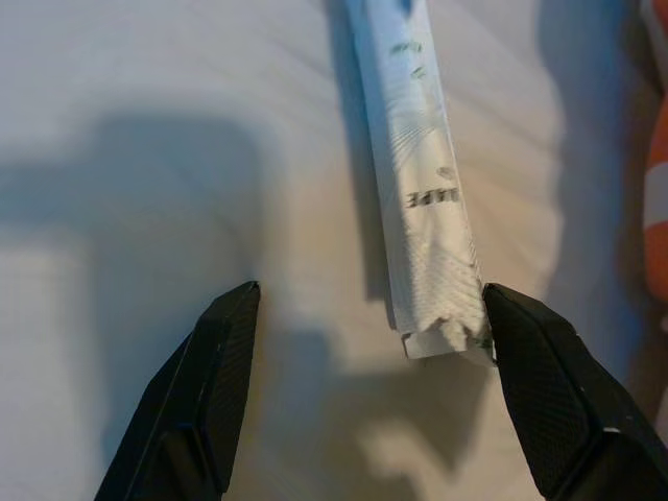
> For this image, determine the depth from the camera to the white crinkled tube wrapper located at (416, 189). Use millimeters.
102 mm
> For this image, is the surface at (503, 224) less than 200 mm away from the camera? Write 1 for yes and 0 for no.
1
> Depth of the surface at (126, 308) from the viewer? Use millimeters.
96 mm
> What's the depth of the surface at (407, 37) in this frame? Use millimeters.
108 mm
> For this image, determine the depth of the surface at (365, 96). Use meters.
0.111 m
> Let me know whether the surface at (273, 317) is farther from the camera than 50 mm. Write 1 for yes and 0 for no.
1
